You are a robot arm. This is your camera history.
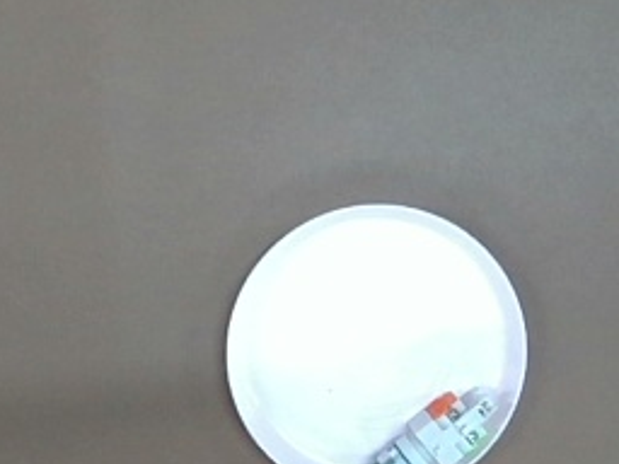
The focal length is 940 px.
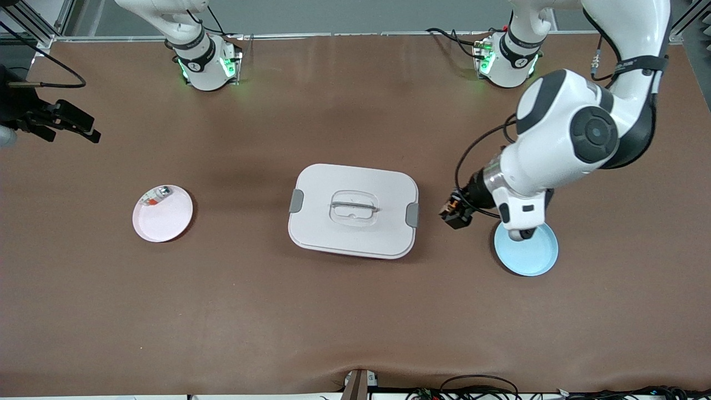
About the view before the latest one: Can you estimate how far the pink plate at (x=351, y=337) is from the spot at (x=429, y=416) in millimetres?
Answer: Looks like 69 millimeters.
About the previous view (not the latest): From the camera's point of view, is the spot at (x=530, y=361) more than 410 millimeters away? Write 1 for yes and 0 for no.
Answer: 1
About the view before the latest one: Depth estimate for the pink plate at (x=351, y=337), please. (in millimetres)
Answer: Estimated at 592 millimeters.
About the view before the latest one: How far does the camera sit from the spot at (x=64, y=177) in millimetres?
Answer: Its depth is about 594 millimeters.
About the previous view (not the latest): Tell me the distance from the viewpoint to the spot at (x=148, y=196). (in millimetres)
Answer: Close to 595 millimeters.
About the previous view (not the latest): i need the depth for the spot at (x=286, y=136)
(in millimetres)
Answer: That's 598 millimeters.
